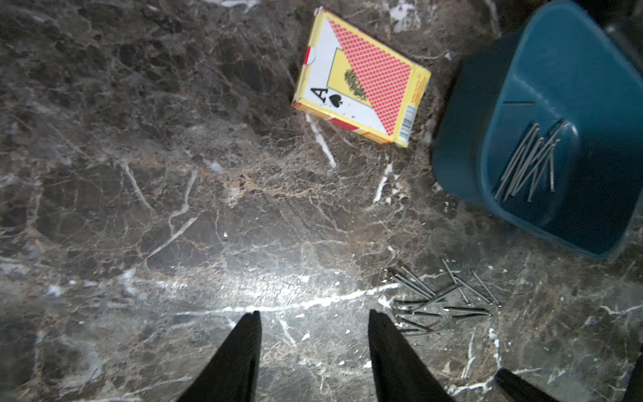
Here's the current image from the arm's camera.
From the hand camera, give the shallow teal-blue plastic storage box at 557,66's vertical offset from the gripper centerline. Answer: Up: 95 millimeters.
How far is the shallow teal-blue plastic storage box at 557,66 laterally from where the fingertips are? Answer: Right: 254 millimeters.
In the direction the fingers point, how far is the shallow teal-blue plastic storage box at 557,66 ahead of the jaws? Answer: 206 millimeters.
